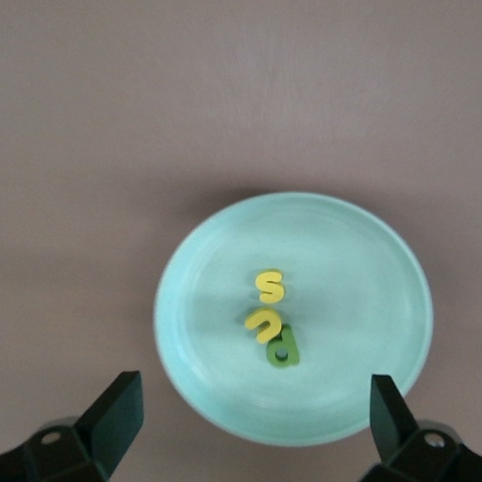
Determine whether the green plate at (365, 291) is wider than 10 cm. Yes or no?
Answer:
yes
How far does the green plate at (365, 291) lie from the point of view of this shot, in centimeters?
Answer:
roughly 29.1 cm
